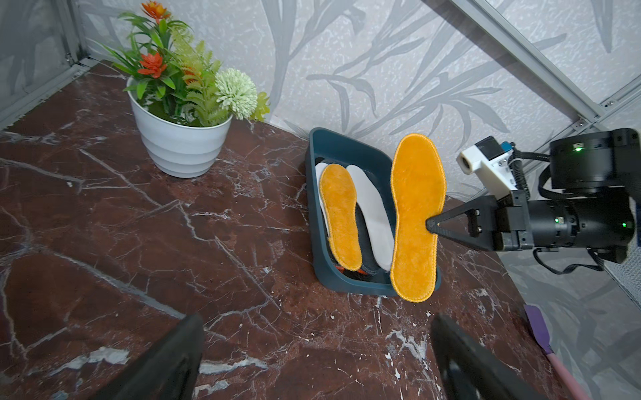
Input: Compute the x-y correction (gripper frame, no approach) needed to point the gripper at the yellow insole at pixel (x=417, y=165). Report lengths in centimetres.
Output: The gripper should go 15.2 cm to the right and 2.6 cm down.
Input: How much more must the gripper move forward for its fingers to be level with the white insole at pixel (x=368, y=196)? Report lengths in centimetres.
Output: Something like 37.4 cm.
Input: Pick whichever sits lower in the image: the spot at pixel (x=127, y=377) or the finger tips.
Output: The spot at pixel (x=127, y=377) is lower in the image.
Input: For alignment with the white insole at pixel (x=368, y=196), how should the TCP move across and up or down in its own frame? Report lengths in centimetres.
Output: The in-plane displacement from the gripper axis to the white insole at pixel (x=368, y=196) amounts to 10.7 cm to the right and 12.8 cm down.
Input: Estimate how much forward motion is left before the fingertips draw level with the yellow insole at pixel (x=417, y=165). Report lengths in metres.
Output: Looks like 0.270 m.
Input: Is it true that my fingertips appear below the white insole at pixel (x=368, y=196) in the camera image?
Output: Yes.
